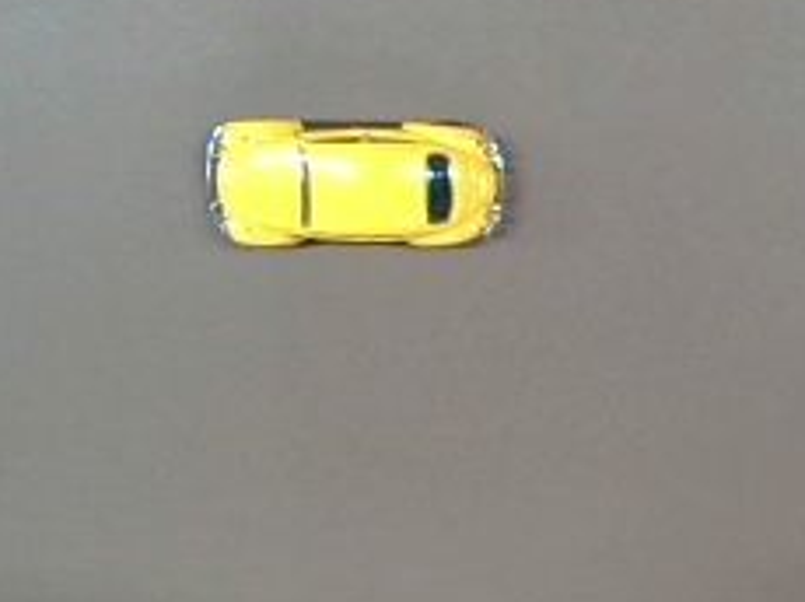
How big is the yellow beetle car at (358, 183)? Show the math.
True span ~ 11.1 cm
Edge pixels: (208, 183), (502, 183)
Span in pixels = 502 - 208 = 294 px
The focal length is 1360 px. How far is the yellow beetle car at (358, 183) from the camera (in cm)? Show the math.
Distance = focal length * true span / span in pixels = 1360 * 11.1 / 294 = 51.3 cm
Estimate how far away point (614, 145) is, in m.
0.531
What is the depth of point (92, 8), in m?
0.516
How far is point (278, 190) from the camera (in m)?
0.505
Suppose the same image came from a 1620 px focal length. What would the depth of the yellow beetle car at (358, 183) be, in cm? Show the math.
Distance = focal length * true span / span in pixels = 1620 * 11.1 / 294 = 61.2 cm
